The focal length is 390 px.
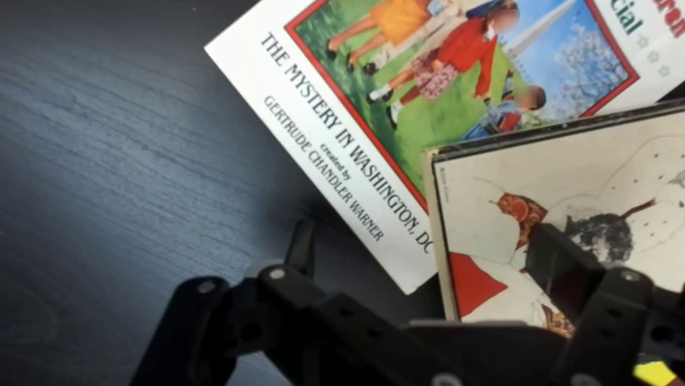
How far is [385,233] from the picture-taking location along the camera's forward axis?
17.2 centimetres

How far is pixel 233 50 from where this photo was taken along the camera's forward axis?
159mm

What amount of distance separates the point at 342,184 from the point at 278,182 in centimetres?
2.9

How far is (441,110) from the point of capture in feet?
0.55

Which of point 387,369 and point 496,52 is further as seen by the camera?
point 496,52

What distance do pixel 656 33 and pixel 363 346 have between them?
186 mm

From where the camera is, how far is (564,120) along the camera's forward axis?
171mm

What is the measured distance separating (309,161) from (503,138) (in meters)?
0.08

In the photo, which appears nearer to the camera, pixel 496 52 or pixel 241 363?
pixel 496 52

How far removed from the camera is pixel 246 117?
6.65 inches

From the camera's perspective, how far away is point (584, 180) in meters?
0.16

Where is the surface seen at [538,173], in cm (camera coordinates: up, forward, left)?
(0.9, 15.9, -7.8)

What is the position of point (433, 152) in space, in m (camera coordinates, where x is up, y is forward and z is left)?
(0.018, 0.165, -0.037)

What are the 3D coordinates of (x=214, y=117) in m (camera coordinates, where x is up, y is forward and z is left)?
(0.033, 0.168, 0.056)

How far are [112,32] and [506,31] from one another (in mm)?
163

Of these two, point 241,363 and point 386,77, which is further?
point 241,363

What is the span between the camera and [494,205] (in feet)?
0.52

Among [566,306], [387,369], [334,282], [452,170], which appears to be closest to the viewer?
[387,369]

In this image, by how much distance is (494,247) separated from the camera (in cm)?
16.2

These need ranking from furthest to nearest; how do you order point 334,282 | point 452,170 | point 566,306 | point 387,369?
1. point 334,282
2. point 452,170
3. point 566,306
4. point 387,369

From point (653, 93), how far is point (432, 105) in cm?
9.8

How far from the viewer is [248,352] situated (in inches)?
4.58

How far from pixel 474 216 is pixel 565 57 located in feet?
0.26
